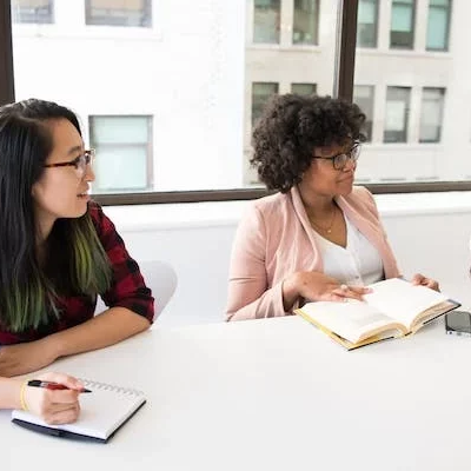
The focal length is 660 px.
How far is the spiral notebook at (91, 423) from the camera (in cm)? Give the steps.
Endpoints: (11, 420), (146, 398)
True span ~ 24.2 cm
Span in the image = sqrt((146 - 11)**2 + (420 - 398)**2) = 137 px
Depth = focal length * true span / span in the image = 660 * 24.2 / 137 = 116.6 cm
